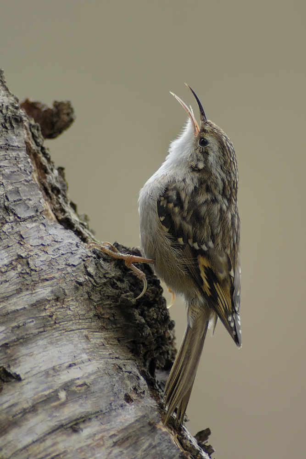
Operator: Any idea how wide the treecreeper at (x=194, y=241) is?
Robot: 3.5 cm wide.
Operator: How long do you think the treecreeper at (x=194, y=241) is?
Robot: 12.2 cm, roughly.
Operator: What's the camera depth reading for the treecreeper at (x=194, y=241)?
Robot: 18.6 cm.
